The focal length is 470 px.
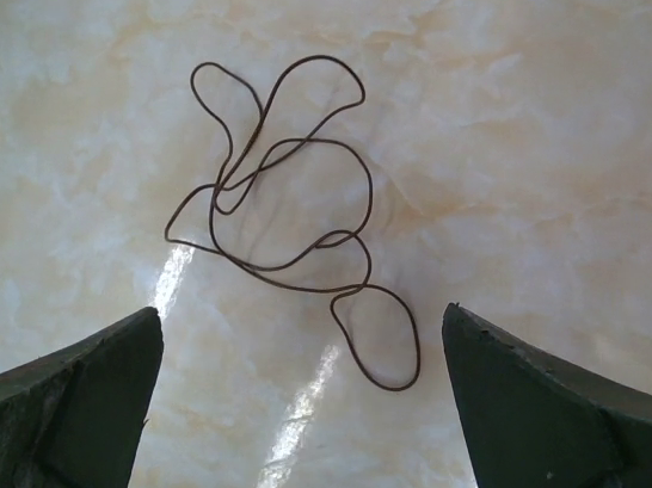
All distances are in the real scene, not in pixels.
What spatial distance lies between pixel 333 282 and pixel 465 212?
76mm

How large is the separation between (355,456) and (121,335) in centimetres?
16.2

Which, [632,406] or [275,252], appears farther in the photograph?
[275,252]

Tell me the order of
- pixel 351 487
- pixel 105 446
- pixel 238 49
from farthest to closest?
pixel 238 49 > pixel 351 487 > pixel 105 446

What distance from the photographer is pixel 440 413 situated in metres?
0.230

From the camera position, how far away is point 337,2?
10.28 inches

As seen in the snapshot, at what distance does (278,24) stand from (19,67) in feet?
0.554

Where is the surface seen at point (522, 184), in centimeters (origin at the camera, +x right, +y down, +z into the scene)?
(9.8, -3.0, 23.6)

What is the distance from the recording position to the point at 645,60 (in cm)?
23.3

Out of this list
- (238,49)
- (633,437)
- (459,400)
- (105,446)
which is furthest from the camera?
(238,49)

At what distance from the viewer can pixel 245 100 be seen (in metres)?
0.264

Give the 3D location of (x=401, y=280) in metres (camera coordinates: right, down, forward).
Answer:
(0.039, 0.019, 0.240)

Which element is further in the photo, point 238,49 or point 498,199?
point 238,49

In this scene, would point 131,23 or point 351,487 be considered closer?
point 351,487

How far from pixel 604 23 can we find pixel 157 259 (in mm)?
265

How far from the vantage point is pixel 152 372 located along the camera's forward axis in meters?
0.136

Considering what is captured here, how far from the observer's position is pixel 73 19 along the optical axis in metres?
0.287

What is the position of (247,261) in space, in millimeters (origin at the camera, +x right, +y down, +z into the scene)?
(-43, 10, 254)

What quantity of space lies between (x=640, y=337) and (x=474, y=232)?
90mm

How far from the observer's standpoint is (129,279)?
0.863 feet

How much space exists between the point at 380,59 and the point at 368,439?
200mm

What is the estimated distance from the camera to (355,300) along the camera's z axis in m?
0.243

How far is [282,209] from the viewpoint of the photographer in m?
0.254
